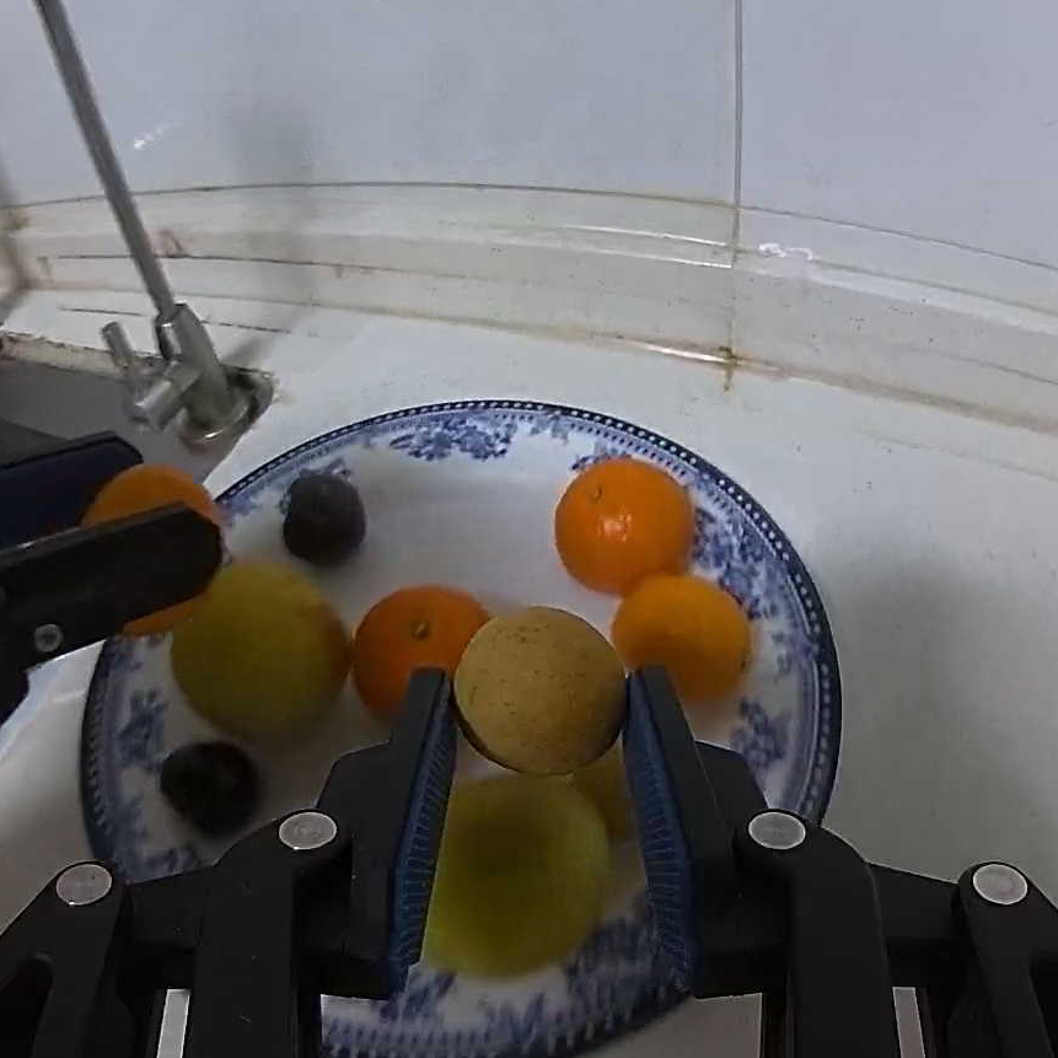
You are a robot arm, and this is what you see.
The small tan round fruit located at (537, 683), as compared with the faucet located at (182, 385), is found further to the right in the image.
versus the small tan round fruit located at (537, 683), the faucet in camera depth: farther
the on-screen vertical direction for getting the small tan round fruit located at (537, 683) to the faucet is up
